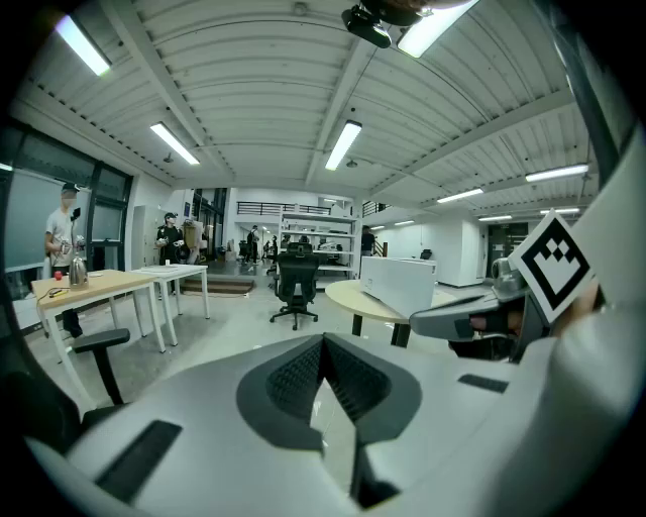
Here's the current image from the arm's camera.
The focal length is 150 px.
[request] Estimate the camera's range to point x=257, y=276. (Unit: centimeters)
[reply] 383.2 centimeters
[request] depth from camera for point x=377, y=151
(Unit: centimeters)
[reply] 237.3 centimeters
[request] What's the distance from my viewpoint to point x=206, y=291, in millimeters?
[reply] 1808 millimeters
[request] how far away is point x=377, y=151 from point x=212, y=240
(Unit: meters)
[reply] 5.693 meters
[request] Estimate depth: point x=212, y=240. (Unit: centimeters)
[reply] 483.4 centimeters
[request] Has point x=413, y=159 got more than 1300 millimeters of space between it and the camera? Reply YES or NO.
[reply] YES
